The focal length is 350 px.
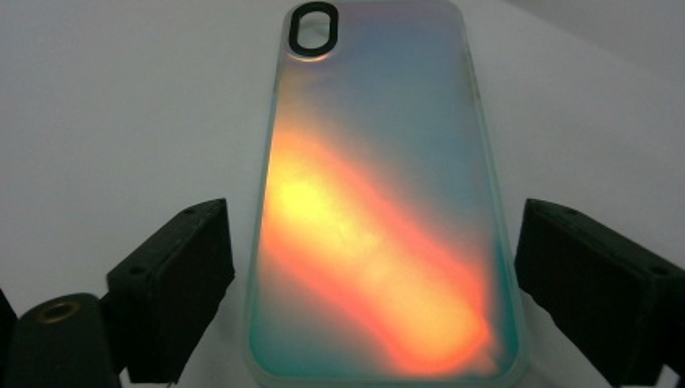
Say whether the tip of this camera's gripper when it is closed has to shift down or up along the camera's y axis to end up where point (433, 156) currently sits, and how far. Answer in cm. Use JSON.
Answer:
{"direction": "up", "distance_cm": 2.0}

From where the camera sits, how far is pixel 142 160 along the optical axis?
13.0cm

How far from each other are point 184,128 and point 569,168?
0.465 ft

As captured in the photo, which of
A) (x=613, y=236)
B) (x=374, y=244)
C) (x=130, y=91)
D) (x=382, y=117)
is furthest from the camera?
(x=130, y=91)

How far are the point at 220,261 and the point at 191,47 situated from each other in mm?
111

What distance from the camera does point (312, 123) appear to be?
4.73 inches

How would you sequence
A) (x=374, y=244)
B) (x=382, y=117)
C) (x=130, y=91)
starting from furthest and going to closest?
(x=130, y=91)
(x=382, y=117)
(x=374, y=244)

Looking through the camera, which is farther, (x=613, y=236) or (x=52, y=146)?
(x=52, y=146)

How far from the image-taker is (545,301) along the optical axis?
8.3 cm

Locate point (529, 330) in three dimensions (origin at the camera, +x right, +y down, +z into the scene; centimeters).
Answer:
(4.8, 3.5, 8.9)

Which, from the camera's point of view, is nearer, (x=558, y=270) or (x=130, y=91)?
(x=558, y=270)

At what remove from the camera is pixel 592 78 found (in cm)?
14.0

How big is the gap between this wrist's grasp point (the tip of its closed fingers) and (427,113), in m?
0.04

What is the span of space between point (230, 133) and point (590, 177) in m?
0.13

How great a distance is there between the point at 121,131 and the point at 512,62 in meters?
0.16

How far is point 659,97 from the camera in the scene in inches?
5.29

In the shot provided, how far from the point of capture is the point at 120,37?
0.16 meters

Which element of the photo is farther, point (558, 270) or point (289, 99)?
point (289, 99)

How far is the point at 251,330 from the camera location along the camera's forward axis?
91mm

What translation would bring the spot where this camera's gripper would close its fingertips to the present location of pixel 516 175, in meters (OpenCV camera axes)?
(0.051, -0.015, 0.008)

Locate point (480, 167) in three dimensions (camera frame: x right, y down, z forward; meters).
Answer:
(0.043, -0.008, 0.107)

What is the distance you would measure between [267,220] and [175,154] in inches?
2.14

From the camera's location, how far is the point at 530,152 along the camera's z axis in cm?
12.5

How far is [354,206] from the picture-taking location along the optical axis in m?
0.10

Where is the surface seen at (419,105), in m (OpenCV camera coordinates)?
(0.027, -0.031, 0.123)

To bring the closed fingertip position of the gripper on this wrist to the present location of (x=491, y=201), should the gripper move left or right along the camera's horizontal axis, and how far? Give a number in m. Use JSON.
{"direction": "right", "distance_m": 0.035}

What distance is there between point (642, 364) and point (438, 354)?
0.04 metres
